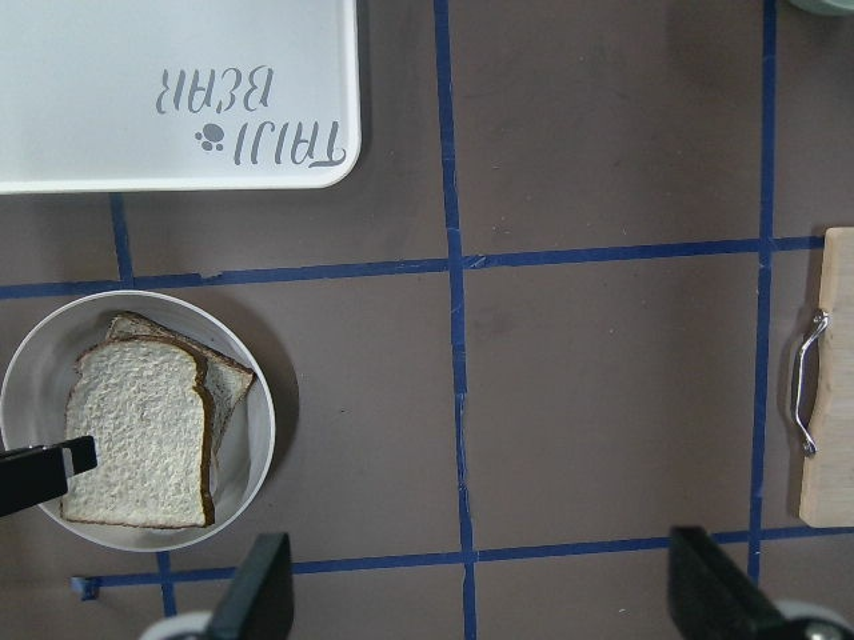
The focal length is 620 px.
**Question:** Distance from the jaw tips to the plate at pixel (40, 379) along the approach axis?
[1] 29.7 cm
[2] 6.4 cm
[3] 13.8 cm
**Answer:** [1] 29.7 cm

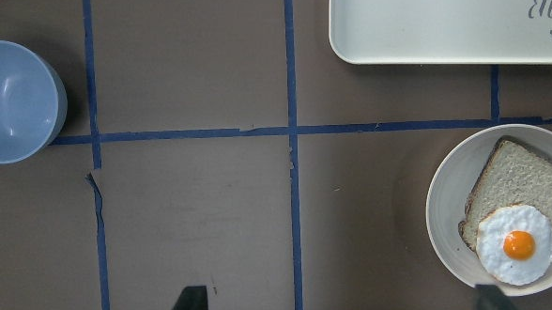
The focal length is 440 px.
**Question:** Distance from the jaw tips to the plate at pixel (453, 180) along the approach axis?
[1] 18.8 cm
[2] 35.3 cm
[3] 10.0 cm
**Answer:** [2] 35.3 cm

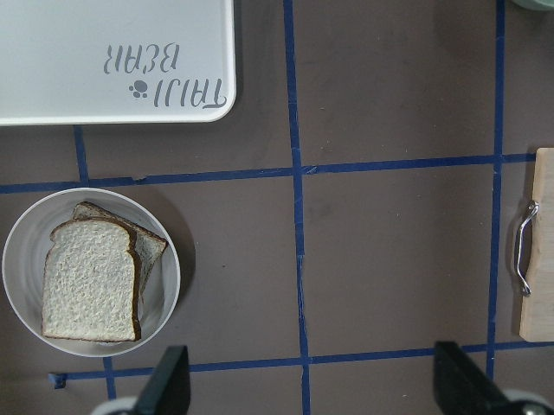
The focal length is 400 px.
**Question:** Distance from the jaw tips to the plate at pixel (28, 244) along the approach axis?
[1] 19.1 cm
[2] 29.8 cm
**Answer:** [2] 29.8 cm

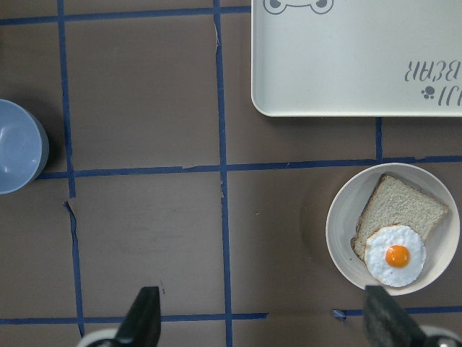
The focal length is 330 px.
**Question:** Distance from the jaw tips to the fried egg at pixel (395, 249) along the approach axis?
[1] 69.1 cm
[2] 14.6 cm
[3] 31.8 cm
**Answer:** [3] 31.8 cm

